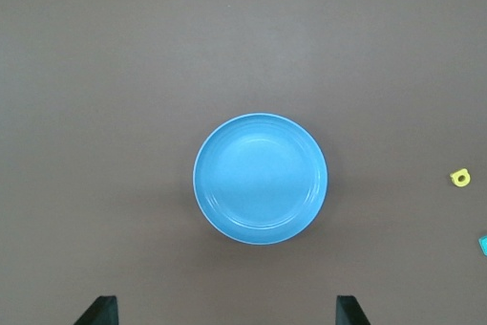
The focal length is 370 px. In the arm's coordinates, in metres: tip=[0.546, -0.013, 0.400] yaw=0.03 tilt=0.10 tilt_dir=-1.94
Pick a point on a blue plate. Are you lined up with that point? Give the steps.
Blue plate: pixel (260, 171)
Spot straight below the gripper: (254, 158)
Gap right in the picture: about 0.008 m
Gap up in the picture: about -0.021 m
Picture right, in the arm's axes = (cos(yaw), sin(yaw)) = (cos(0.03), sin(0.03)) = (1.000, 0.030)
Picture up, in the arm's axes = (-sin(yaw), cos(yaw)) = (-0.030, 1.000)
Move = gap right * picture right + gap up * picture up = 0.008 * (1.000, 0.030) + (-0.021) * (-0.030, 1.000) = (0.009, -0.021) m
New position = tip + move = (0.546, -0.013) + (0.009, -0.021) = (0.555, -0.034) m
Distance to move = sqrt(0.009^2 + (-0.021)^2) = 0.023 m
Lined up (within 0.02 m)? 0.023 >= 0.02, so no
